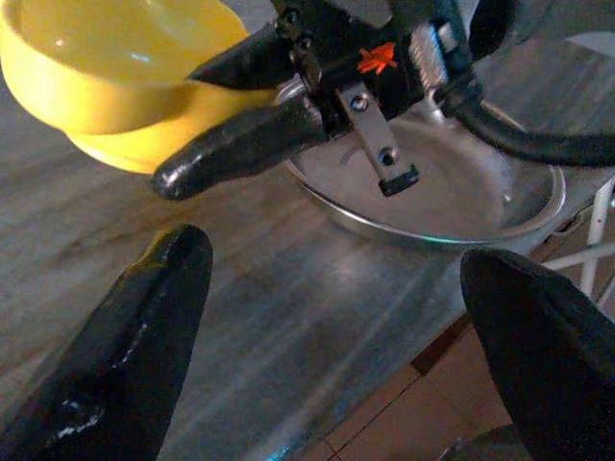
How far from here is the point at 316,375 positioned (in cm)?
14.2

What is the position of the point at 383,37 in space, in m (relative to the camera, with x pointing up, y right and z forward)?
(0.060, 0.023, 0.122)

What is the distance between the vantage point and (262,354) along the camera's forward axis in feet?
0.472

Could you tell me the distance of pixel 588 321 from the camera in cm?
6.5

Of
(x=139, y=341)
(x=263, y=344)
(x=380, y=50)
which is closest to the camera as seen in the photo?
(x=139, y=341)

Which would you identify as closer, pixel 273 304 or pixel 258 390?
pixel 258 390

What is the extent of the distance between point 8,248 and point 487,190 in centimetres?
23.4

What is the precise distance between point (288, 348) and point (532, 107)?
0.961ft

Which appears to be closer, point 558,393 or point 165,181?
point 558,393

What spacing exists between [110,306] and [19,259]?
126mm

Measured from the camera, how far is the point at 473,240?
0.608ft

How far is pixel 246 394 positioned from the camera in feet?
0.439

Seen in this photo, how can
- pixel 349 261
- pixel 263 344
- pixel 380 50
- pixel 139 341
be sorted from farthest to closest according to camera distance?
pixel 349 261 > pixel 263 344 > pixel 380 50 > pixel 139 341

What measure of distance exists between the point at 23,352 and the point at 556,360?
157 millimetres

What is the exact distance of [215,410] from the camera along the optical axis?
0.129m

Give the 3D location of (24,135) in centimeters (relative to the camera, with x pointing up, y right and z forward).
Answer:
(5.1, -15.7, 21.2)

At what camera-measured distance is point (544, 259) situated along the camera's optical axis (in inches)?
39.83

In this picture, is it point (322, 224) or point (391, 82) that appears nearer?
point (391, 82)

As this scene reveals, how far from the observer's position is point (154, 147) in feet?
0.464

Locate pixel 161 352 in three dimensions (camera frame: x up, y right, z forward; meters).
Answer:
(-0.022, -0.026, 0.068)

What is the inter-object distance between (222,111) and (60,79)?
51 millimetres

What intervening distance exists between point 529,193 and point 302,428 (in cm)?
18.5

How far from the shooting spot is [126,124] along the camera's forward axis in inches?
4.99
